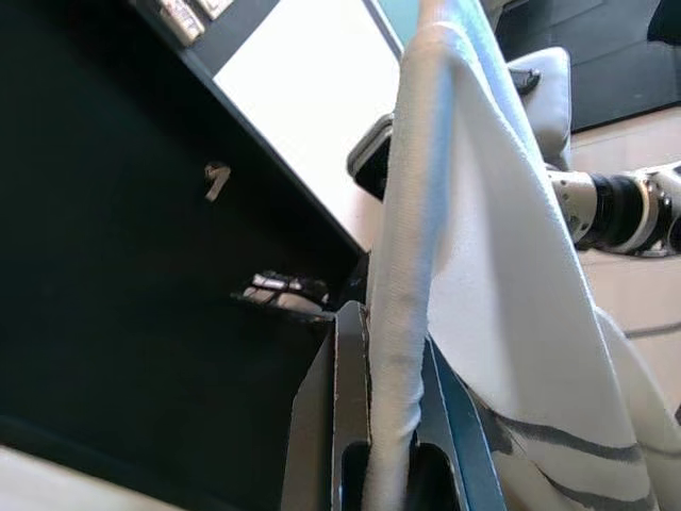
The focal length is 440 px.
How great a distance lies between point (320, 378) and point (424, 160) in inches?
1.62

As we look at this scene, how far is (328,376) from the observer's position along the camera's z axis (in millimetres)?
76

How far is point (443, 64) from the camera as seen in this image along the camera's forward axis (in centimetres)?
7.1

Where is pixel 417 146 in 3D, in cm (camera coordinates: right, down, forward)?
(1.2, -1.7, 7.0)

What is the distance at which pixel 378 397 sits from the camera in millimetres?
68

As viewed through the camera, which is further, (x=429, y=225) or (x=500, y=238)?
(x=500, y=238)

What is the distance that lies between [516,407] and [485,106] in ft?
0.26

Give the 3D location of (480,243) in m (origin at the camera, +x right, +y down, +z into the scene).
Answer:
(0.030, -0.002, 0.094)

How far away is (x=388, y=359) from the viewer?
0.07m

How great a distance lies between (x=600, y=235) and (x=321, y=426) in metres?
0.33

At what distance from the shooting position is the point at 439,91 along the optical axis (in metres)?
0.07

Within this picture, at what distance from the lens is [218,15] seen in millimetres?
1028

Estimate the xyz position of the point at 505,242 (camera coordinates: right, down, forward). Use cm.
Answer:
(3.6, -0.2, 9.6)

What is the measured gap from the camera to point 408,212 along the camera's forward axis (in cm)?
6.9

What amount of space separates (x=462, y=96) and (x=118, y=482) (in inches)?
38.10

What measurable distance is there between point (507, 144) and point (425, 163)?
25mm

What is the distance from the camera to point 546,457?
123mm

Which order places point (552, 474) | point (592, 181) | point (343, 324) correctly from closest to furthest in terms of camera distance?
1. point (343, 324)
2. point (552, 474)
3. point (592, 181)

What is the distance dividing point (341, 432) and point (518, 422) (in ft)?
0.25

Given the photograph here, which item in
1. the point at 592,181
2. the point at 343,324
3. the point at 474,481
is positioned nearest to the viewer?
the point at 474,481

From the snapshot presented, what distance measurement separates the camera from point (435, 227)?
7.0 centimetres

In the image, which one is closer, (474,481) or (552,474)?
(474,481)

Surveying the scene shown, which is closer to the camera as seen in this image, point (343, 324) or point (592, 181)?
point (343, 324)
